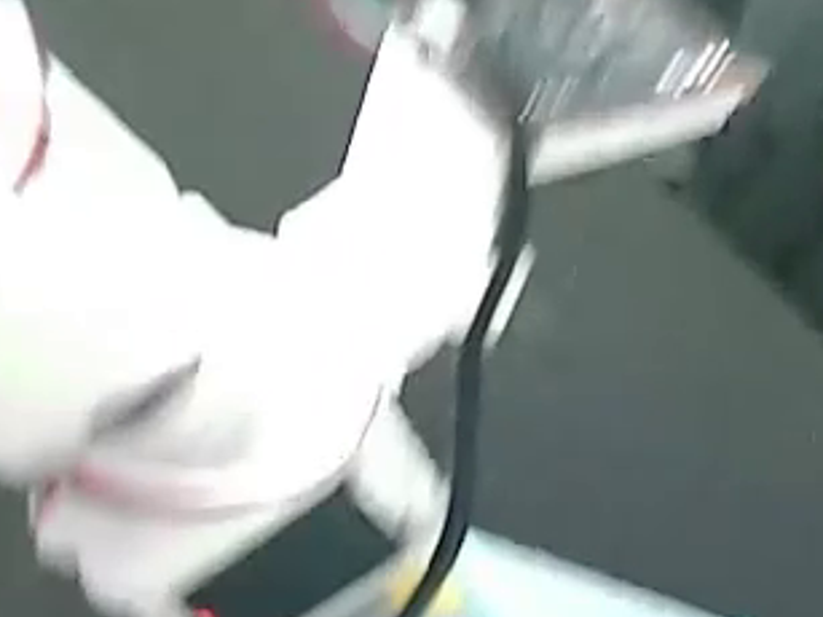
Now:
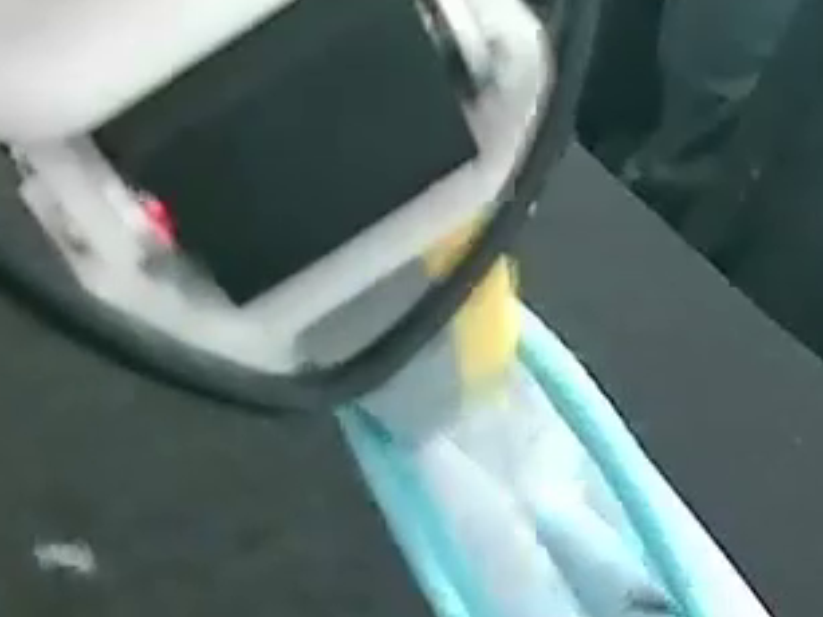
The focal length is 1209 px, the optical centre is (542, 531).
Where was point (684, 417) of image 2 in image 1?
[701, 413]
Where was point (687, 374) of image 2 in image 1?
[709, 368]
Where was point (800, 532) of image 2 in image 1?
[796, 524]
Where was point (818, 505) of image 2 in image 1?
[818, 495]
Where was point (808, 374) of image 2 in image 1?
out of view
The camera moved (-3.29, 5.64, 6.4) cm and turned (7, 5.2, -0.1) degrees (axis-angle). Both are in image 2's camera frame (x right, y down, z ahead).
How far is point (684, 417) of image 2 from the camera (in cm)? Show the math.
In image 1: (701, 413)
Lens distortion: small
Corrected for the turn = (701, 413) rotated by (-7, -5.2, 0.1) degrees = (590, 562)
Disparity in y = 562 - 417 = 145 px
Pixels from centre = 562 - 531 = 31 px
Depth = (focal length * move down - pixels from centre * move ahead) / disparity = (1209 * 5.64 - 31 * 6.4) / 145 = (6818.76 - 198.4) / 145 = 6620.36 / 145 = 45.7 cm
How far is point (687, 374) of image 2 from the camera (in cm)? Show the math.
In image 1: (709, 368)
Lens distortion: small
Corrected for the turn = (709, 368) rotated by (-7, -5.2, 0.1) degrees = (597, 518)
Disparity in y = 518 - 374 = 144 px
Pixels from centre = 518 - 531 = -13 px
Depth = (focal length * move down - pixels from centre * move ahead) / disparity = (1209 * 5.64 - (-13) * 6.4) / 144 = (6818.76 - (-83.2)) / 144 = 6901.96 / 144 = 47.9 cm
